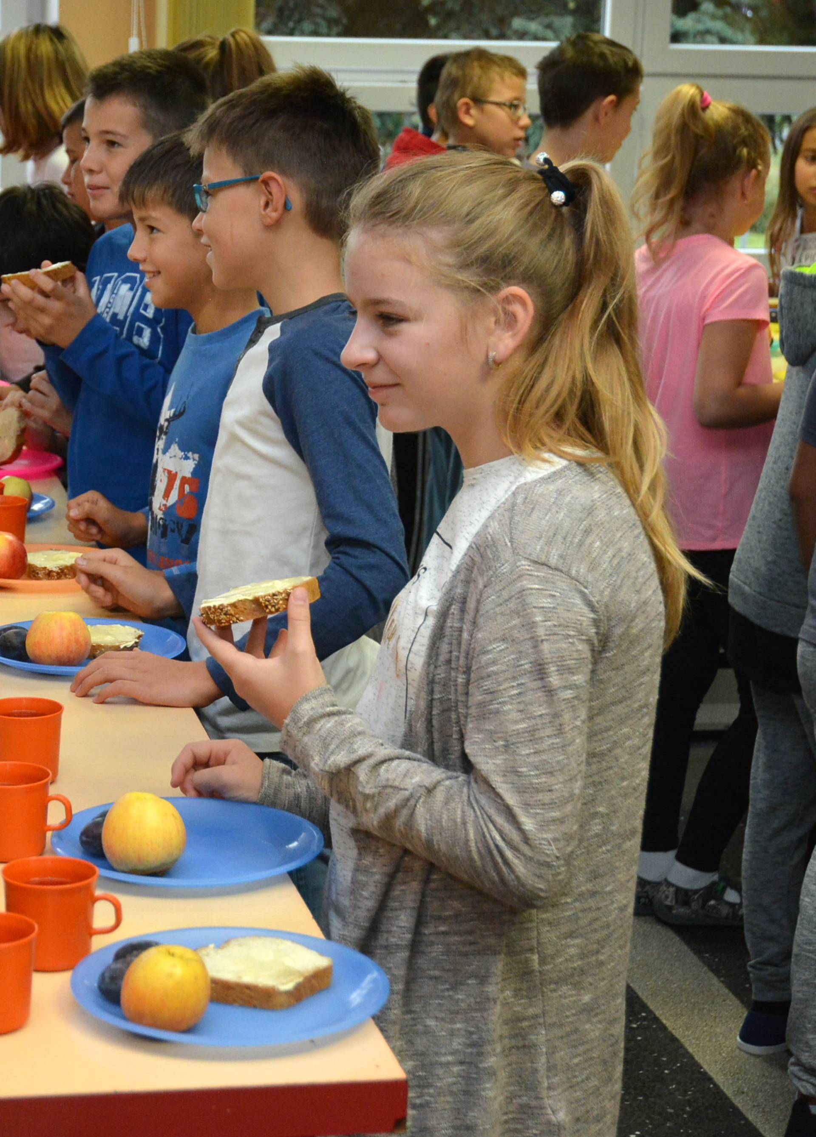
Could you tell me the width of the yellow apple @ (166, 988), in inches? 2.5 inches
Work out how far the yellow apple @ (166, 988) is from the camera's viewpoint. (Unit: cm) 138.9 centimeters
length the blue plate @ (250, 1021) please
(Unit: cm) 22.4 centimeters
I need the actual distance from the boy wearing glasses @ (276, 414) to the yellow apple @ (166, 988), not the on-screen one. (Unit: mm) 883 millimeters
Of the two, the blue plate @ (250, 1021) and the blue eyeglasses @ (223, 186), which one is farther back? the blue eyeglasses
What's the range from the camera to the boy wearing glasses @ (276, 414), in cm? 214.9 centimeters
